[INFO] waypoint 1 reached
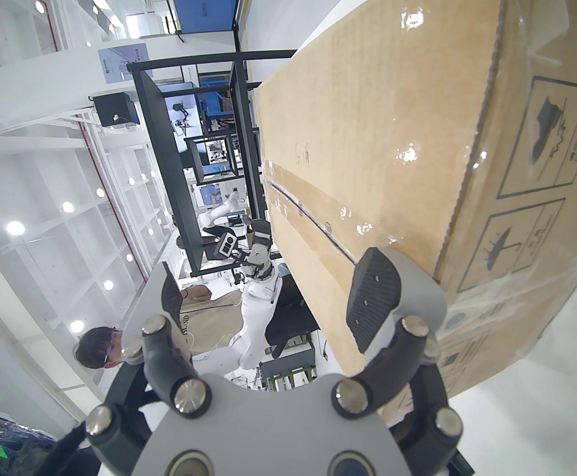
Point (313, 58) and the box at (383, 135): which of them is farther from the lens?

Point (313, 58).

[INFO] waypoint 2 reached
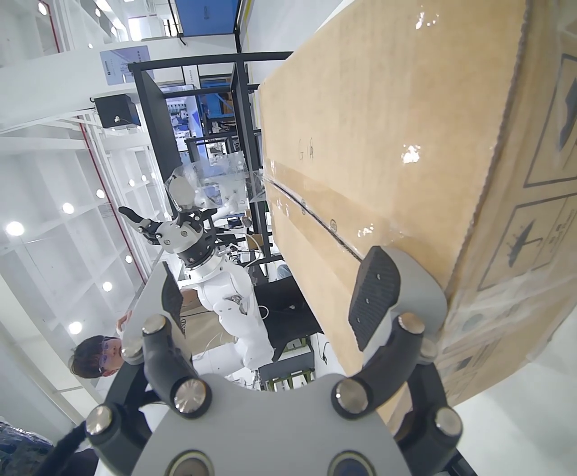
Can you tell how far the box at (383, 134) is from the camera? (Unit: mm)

Approximately 84 millimeters.

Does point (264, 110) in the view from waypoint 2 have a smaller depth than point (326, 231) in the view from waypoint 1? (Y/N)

N.

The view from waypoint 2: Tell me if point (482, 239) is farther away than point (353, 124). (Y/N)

N.

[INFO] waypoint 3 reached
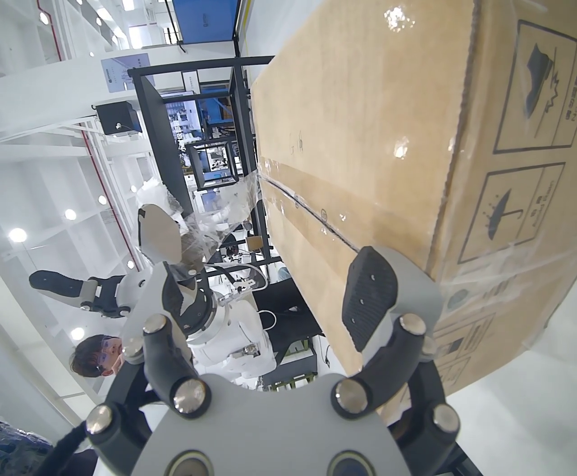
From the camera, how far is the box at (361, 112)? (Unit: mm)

Approximately 91 millimeters.

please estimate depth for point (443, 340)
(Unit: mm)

Approximately 103 millimeters.

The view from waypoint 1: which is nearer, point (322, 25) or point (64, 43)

Point (322, 25).

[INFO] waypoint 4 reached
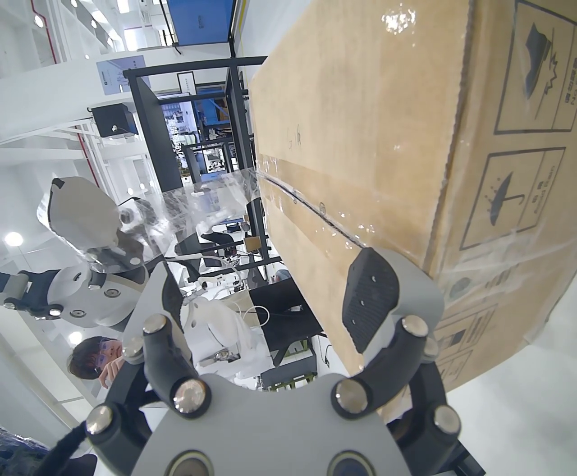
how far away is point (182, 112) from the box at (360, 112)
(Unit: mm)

Approximately 4113 millimeters.

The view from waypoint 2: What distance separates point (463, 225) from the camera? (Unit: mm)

Approximately 65 millimeters.

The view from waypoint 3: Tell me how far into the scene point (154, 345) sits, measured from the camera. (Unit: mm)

Approximately 68 millimeters.

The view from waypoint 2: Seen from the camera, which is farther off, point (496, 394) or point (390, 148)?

Point (496, 394).

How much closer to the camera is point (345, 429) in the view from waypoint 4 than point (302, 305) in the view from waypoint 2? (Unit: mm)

1027 millimeters.

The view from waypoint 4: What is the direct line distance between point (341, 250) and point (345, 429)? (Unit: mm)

Approximately 99 millimeters.

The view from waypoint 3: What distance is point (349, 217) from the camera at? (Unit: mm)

Approximately 121 millimeters.

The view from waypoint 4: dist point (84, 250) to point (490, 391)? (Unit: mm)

Approximately 409 millimeters.

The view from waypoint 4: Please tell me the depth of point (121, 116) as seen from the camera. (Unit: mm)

Approximately 2995 millimeters.

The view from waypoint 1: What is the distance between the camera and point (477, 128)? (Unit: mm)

Approximately 54 millimeters.

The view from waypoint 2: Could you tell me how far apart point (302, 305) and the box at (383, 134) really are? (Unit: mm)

Approximately 1061 millimeters.

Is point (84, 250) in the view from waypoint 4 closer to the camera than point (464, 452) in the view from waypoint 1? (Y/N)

Y.

